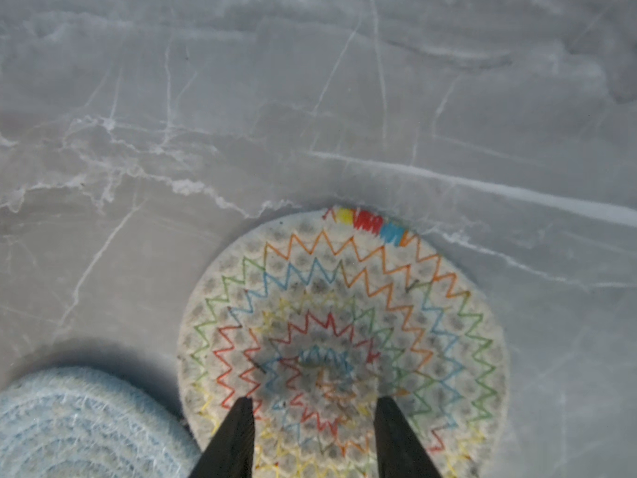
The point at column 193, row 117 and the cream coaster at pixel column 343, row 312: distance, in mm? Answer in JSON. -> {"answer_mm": 77}
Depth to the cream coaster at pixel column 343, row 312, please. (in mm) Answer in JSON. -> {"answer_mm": 100}
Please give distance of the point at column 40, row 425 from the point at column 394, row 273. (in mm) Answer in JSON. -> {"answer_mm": 138}
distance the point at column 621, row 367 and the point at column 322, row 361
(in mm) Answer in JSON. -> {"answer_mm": 92}
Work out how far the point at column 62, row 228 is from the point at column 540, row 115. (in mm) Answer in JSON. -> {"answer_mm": 162}
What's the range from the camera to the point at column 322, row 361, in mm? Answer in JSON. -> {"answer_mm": 101}
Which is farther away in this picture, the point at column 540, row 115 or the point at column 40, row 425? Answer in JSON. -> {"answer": "point at column 40, row 425"}
